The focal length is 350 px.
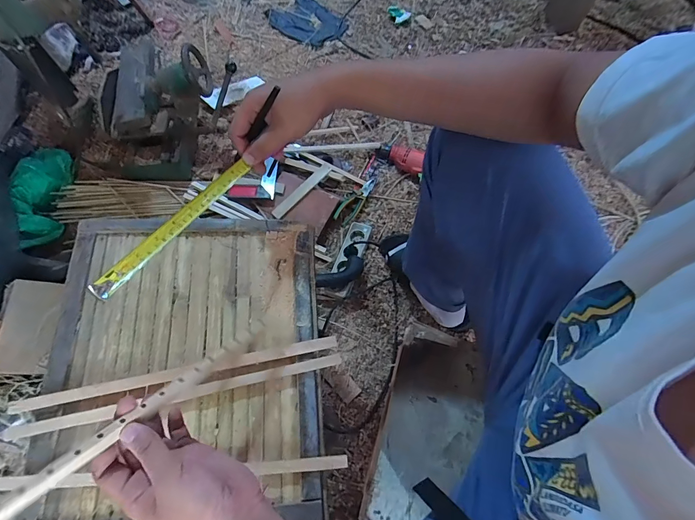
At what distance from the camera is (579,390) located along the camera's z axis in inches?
10.22

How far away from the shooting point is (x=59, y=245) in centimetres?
84.3

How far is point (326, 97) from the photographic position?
38.9 cm

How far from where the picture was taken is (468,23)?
1233 mm

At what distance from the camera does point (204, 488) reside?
268mm

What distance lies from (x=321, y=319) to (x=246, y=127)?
0.518 m

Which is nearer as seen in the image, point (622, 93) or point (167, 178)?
point (622, 93)

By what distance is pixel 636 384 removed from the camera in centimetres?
22.3

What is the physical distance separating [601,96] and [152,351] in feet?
1.765

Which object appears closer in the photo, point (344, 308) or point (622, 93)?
point (622, 93)

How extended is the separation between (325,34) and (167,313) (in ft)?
3.831

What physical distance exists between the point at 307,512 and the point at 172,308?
0.303 metres

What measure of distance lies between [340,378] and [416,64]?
2.066 ft

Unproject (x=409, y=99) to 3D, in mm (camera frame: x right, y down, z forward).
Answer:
(65, -174, 391)

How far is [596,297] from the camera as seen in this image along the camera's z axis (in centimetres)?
29.5

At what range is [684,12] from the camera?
109.9 cm

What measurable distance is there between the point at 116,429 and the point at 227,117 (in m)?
0.956

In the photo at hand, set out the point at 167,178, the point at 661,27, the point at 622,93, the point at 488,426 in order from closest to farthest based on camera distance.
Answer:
1. the point at 622,93
2. the point at 488,426
3. the point at 167,178
4. the point at 661,27

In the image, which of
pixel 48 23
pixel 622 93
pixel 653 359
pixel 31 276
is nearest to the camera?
pixel 653 359

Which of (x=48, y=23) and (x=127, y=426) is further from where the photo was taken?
(x=48, y=23)

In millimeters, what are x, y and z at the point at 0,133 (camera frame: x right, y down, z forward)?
(-800, -291, 755)

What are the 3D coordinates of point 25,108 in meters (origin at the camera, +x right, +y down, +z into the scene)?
(-0.988, -0.464, 1.012)

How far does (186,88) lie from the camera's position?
82.1 centimetres
